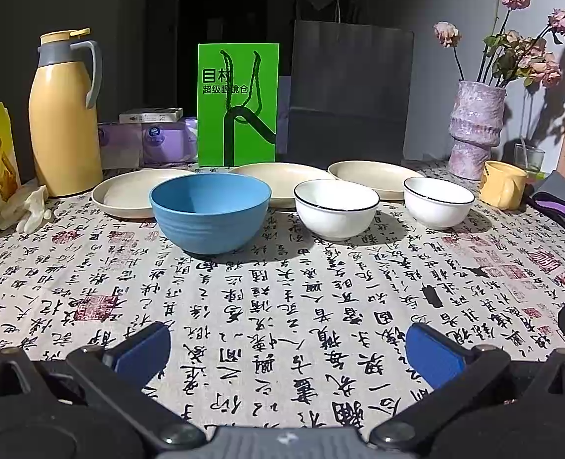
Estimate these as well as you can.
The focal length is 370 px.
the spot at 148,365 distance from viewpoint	11.6 cm
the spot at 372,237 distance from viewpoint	51.0 cm
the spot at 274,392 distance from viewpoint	26.1 cm
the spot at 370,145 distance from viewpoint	77.7 cm
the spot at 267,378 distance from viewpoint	27.2 cm
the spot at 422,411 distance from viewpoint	6.5 cm
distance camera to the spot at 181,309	34.7 cm
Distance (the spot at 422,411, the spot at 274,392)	21.6 cm
